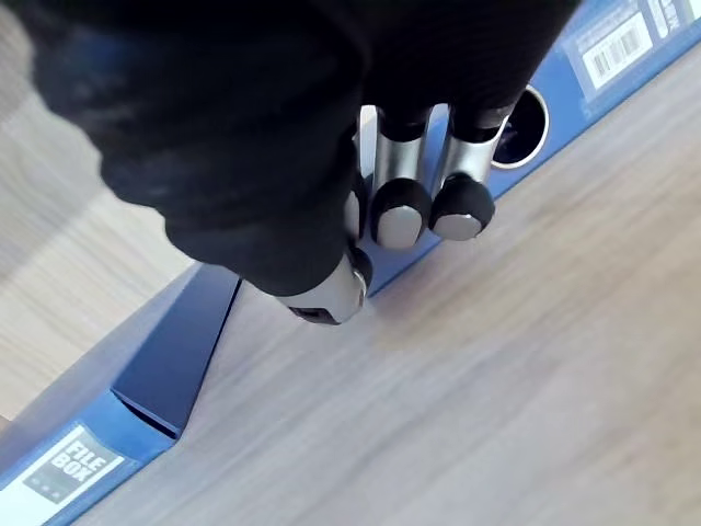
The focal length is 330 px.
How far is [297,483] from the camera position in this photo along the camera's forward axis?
0.102 m

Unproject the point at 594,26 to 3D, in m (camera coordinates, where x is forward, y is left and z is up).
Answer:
(0.134, -0.106, 0.104)

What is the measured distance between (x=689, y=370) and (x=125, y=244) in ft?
1.357

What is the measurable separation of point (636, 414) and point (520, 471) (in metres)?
0.025

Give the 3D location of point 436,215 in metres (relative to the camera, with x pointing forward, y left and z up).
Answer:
(0.115, -0.033, 0.021)

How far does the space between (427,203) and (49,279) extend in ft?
1.354

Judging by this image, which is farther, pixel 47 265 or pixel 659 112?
pixel 47 265

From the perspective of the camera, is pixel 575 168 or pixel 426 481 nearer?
pixel 426 481

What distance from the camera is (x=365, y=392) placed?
11.4cm

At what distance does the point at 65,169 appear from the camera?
1.022ft

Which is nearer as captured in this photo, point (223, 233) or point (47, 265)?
point (223, 233)

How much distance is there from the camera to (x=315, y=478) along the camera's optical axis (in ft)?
0.327

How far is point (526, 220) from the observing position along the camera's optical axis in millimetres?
129

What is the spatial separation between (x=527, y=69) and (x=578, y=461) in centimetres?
8.6

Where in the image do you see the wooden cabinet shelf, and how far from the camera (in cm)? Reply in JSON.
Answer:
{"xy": [493, 372], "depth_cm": 9.0}

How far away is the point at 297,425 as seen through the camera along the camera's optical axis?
122 millimetres

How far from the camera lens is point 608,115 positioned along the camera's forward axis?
146 mm

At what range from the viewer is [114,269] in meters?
0.354
